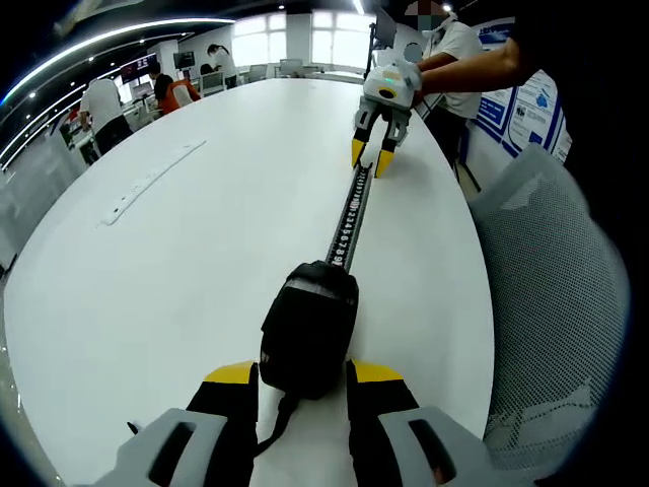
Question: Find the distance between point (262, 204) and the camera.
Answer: About 0.273 m.

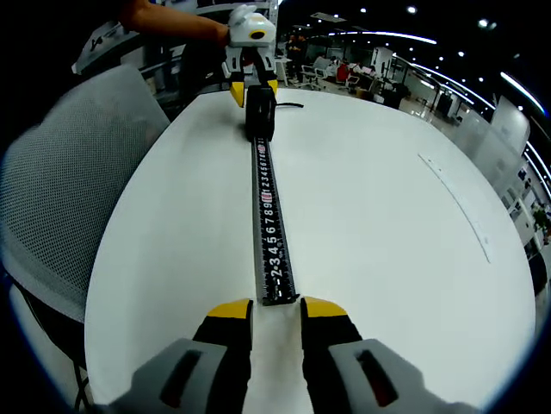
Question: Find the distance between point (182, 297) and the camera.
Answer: About 0.125 m.

